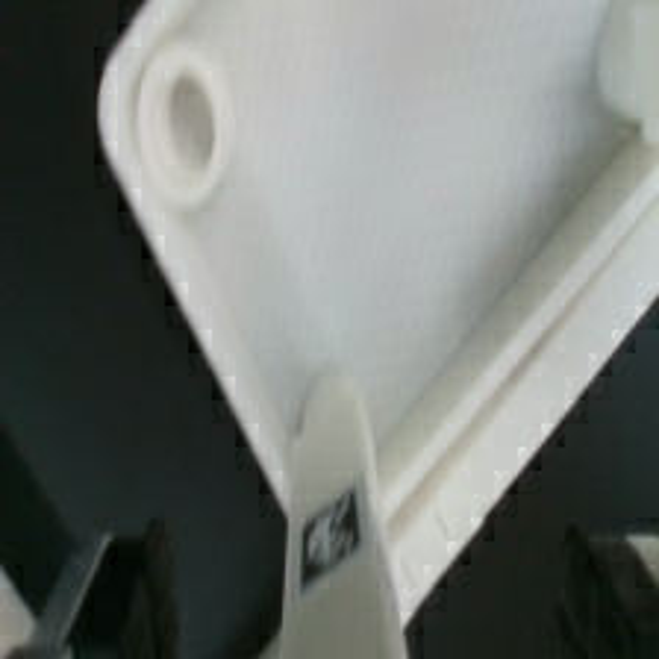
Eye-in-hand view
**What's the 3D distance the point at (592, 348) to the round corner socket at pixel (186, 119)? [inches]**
7.2 in

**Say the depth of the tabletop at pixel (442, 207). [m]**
0.215 m

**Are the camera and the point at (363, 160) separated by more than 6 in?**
Yes

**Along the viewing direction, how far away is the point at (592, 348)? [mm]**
200 mm

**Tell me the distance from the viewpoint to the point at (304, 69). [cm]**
20.1 cm

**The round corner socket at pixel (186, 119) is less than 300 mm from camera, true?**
Yes

